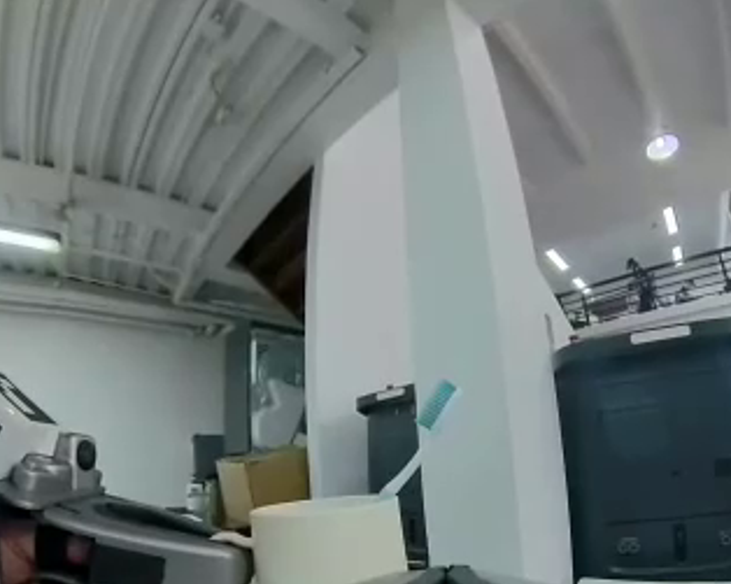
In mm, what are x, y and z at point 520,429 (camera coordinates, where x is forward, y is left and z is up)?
(515, -255, -224)

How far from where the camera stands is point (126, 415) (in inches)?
118.85

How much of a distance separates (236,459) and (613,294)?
224.60 inches

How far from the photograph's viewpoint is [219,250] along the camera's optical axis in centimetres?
275.0

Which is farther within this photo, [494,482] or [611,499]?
[611,499]

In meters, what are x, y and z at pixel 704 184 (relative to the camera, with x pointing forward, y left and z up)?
(3.903, -4.865, 2.019)

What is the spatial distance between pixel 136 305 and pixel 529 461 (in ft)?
12.24

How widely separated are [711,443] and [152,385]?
4.02 meters

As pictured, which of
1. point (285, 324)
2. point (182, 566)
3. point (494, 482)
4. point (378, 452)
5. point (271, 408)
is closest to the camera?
point (182, 566)

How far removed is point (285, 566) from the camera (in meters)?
0.13

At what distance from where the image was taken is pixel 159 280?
3.31 m

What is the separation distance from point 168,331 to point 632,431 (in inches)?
156.50

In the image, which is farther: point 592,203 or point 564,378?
point 592,203

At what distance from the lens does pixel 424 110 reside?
0.91 m

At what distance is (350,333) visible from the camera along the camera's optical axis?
62.53 inches

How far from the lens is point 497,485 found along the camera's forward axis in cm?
48.1

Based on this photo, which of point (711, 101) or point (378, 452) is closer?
point (378, 452)

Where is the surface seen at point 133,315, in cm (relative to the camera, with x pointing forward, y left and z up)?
(329.0, 223.1, -11.9)

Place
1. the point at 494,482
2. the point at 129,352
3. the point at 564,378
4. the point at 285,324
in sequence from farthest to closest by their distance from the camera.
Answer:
the point at 129,352
the point at 285,324
the point at 564,378
the point at 494,482

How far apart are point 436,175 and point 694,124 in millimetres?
5597

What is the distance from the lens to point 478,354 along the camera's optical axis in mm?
585

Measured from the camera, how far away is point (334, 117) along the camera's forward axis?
5.672ft

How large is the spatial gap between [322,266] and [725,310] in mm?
5717
